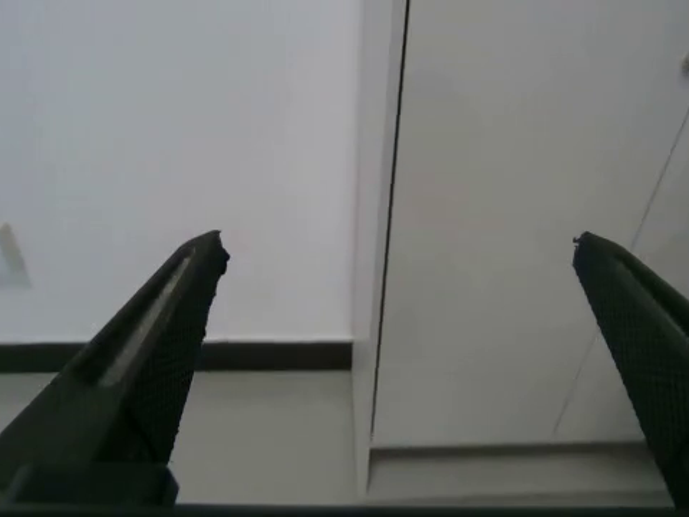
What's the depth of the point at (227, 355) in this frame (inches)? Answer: 29.8 in.
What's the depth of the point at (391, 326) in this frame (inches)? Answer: 17.9 in.
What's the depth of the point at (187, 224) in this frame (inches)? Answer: 25.6 in.
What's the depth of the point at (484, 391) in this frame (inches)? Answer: 20.7 in.
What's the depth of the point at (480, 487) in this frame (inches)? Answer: 24.6 in.
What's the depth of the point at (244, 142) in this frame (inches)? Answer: 23.7 in.
